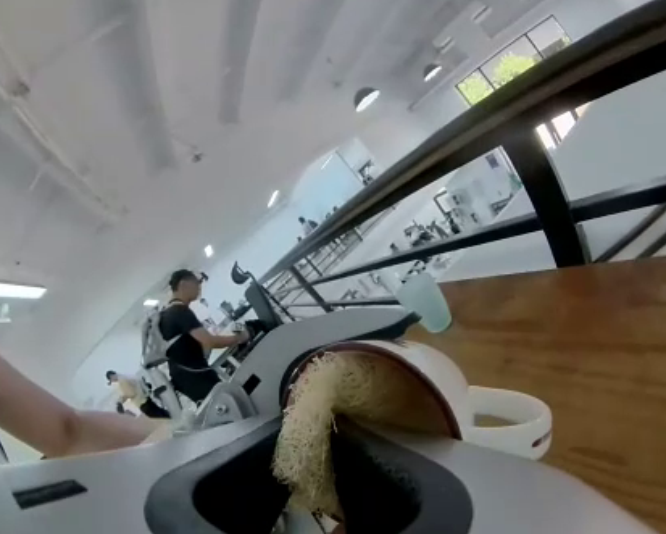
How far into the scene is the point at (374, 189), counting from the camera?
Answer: about 63.7 centimeters
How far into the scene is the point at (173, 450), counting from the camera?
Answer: about 5.5 centimeters
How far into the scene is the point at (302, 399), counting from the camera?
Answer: about 9.0 centimeters
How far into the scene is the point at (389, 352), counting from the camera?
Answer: about 9.9 centimeters
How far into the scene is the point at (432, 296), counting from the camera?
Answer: about 43.9 centimeters
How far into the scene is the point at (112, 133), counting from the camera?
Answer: about 217.9 centimeters
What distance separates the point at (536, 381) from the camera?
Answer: about 23.3 centimeters
